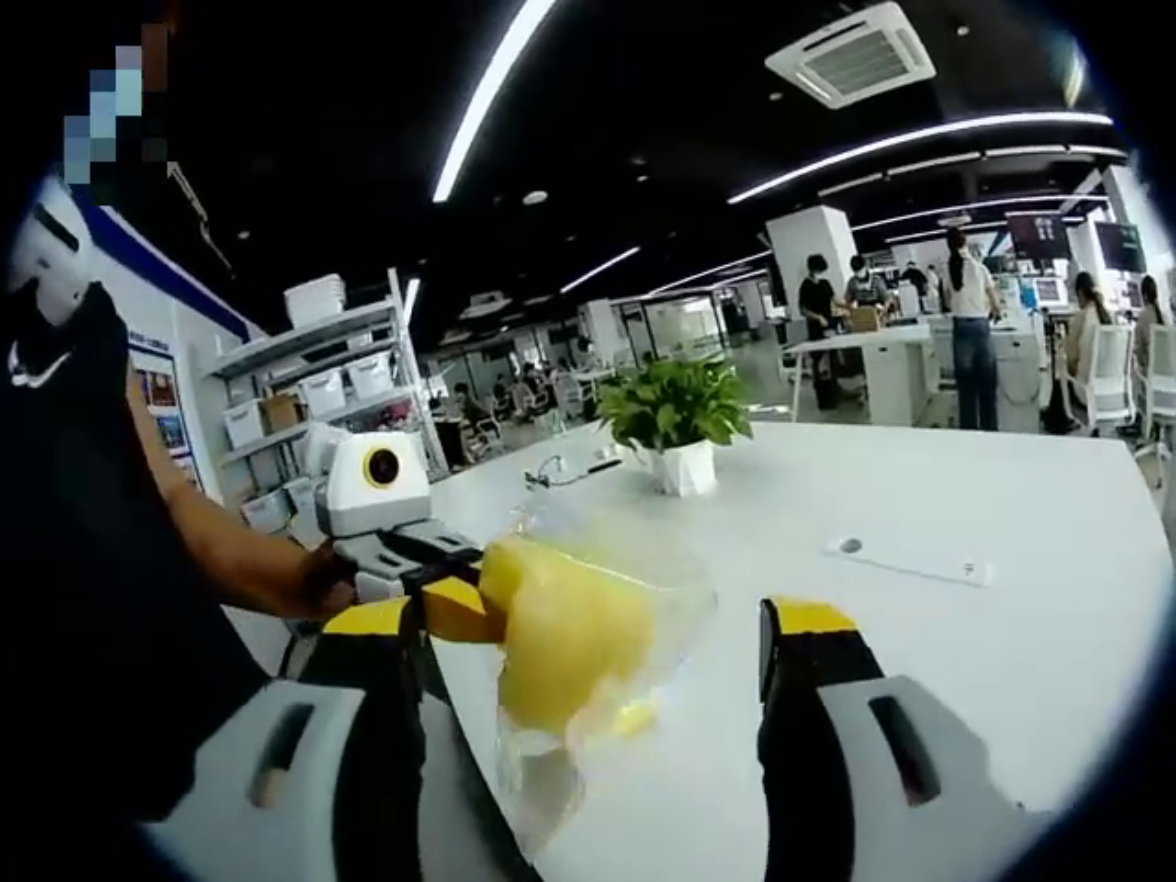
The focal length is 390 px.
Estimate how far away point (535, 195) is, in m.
3.001
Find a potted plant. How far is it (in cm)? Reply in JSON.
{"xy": [675, 408], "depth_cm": 81.8}
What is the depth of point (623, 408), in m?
0.867
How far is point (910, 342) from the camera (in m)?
2.116
